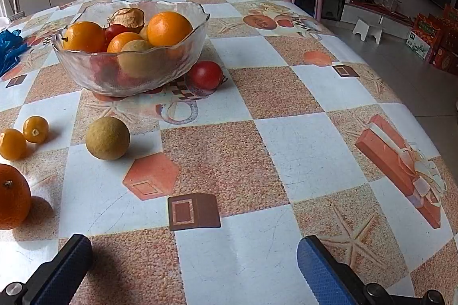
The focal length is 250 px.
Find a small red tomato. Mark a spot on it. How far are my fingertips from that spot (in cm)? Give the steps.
Where the fingertips would meet: at (193, 230), depth ≈ 13.1 cm
Small red tomato: at (205, 74), depth ≈ 17.1 cm
Ahead = object depth - fingertip depth = 17.1 - 13.1 = 4.0 cm
Right of the fingertips ≈ 0.9 cm
Down from the fingertips ≈ -10.2 cm
Straight-line distance = √(ahead² + right² + down²) = √(4.0² + 0.9² + (-10.2)²) = 11.0 cm
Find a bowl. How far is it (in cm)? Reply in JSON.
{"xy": [119, 74], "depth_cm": 14.6}
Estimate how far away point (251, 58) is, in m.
0.210
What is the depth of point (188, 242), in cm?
11.4
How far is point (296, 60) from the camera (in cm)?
20.6
